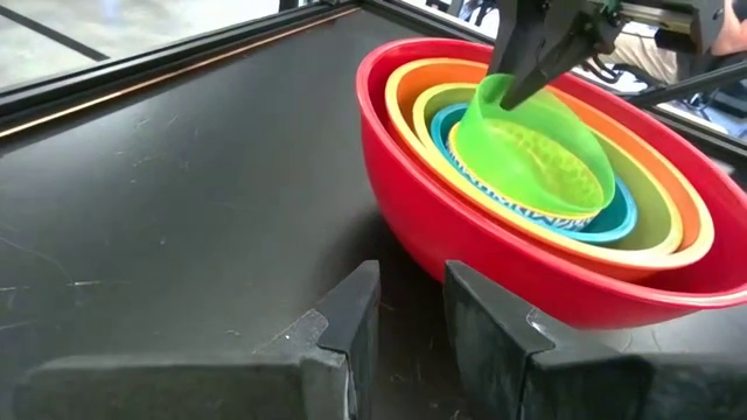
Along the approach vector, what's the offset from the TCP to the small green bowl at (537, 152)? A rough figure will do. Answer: About 19 centimetres
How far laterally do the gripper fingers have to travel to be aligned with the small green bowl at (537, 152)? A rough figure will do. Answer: Right 11 centimetres
